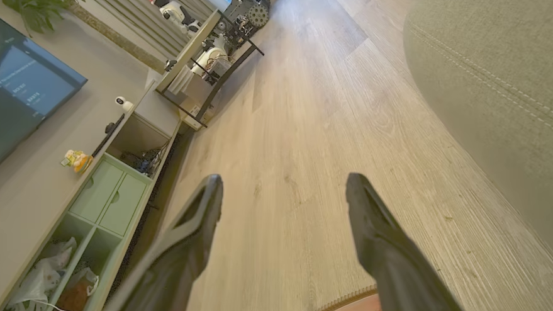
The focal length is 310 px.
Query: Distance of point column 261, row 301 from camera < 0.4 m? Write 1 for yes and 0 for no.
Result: 0
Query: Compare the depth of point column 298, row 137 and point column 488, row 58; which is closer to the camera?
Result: point column 488, row 58
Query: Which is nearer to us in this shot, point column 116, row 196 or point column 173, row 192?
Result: point column 116, row 196
